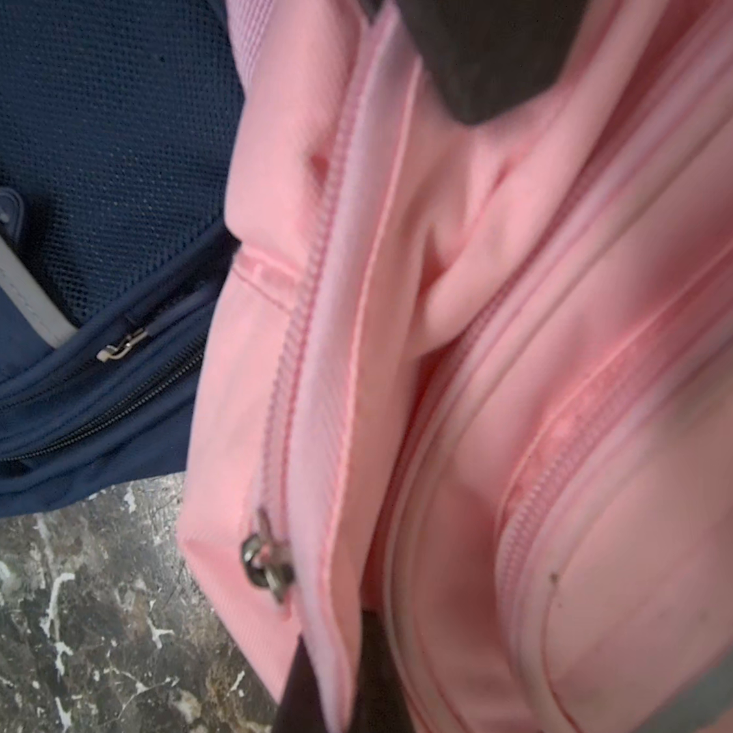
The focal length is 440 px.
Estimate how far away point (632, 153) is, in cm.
6.2
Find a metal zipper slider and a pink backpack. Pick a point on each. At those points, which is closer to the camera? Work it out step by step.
Metal zipper slider: pixel (112, 351), depth ≈ 14.4 cm
Pink backpack: pixel (580, 421), depth ≈ 7.6 cm
Comparison: 7.6 < 14.4
Closer to the camera: pink backpack
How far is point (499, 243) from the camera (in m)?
0.07
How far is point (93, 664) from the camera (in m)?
0.20
